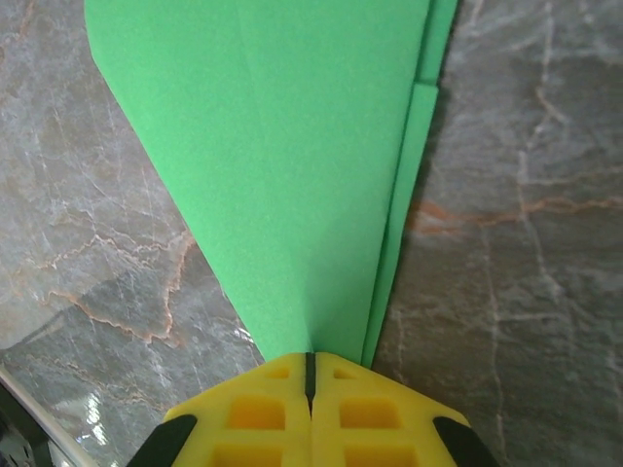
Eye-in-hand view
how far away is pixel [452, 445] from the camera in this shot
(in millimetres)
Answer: 55mm.
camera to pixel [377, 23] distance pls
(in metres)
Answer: 0.061m.
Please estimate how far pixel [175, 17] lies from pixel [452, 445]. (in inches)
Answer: 3.9in.
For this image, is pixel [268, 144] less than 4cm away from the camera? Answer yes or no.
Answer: No.
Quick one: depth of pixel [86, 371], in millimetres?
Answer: 183mm.
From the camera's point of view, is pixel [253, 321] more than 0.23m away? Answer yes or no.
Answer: No.
